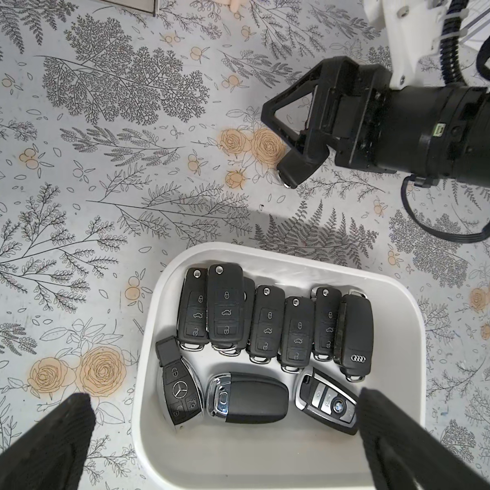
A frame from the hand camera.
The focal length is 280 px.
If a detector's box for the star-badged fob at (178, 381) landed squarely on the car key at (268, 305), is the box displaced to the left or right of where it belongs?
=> Right.
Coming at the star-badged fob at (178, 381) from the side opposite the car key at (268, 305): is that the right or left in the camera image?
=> Left.
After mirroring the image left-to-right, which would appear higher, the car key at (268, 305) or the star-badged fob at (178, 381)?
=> The car key.
